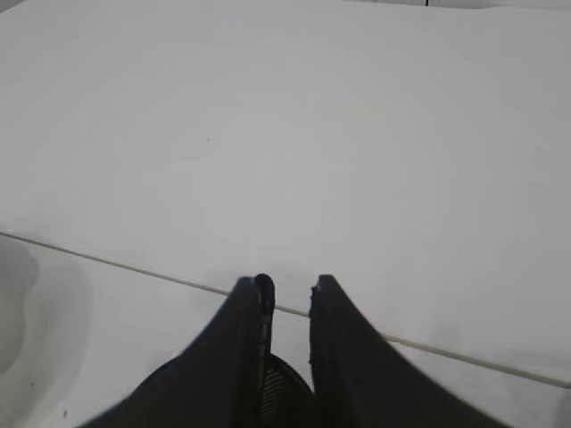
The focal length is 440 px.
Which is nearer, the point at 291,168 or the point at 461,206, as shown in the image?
the point at 461,206

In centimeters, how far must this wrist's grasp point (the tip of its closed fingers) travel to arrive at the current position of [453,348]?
21.3

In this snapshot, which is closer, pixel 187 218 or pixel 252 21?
pixel 187 218

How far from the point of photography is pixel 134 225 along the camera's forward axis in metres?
0.390

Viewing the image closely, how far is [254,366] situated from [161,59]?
59.4 centimetres

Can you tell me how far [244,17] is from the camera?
27.87 inches

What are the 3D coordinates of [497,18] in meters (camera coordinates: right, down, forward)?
(0.305, -0.261, 0.641)

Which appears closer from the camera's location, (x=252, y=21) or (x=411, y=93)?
(x=411, y=93)

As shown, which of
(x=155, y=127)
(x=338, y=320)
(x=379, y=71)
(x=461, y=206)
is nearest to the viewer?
(x=338, y=320)

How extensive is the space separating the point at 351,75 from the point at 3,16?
66.3 centimetres

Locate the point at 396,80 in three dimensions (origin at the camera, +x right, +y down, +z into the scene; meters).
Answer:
(0.133, -0.143, 0.537)

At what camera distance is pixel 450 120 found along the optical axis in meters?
0.469

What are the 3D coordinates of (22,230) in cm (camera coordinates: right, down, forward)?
(-23.7, 2.9, 39.5)

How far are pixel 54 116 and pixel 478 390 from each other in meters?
0.521

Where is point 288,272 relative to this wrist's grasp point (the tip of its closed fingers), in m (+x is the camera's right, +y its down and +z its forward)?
(0.002, 0.033, 0.219)

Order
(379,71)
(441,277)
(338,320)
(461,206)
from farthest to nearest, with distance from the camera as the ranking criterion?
(379,71), (461,206), (441,277), (338,320)

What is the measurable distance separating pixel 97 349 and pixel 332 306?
0.264 m

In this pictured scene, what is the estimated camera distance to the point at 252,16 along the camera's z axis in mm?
708

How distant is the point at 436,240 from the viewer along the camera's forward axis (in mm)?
353

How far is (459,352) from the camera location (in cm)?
28.5

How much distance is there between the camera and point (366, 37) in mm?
627

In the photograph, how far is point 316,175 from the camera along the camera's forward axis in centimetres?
42.1

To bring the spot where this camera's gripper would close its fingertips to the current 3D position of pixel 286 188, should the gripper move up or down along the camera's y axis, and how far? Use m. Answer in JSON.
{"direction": "up", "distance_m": 0.034}

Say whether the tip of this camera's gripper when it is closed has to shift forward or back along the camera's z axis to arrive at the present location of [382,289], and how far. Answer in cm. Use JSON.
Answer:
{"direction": "forward", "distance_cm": 20.3}

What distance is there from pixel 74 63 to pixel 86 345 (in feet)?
1.531

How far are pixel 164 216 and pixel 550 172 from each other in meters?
0.352

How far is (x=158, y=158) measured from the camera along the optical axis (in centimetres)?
45.8
